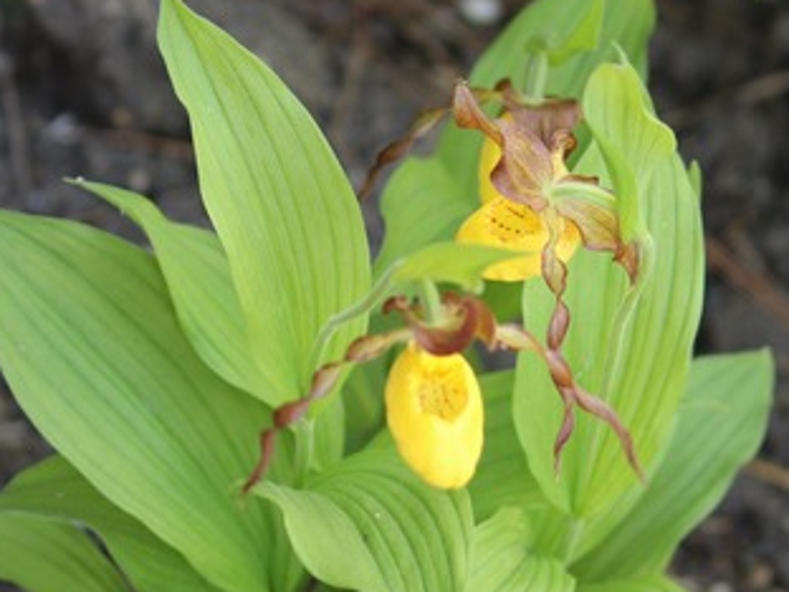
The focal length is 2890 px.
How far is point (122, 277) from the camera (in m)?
0.698
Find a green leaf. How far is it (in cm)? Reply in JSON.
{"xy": [625, 325], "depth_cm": 64.5}
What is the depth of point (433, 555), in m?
0.635
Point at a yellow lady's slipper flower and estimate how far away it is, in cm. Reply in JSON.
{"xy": [512, 226], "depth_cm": 62.7}
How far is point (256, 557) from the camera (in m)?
0.696
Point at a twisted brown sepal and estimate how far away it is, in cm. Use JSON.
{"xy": [373, 347], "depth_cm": 60.5}
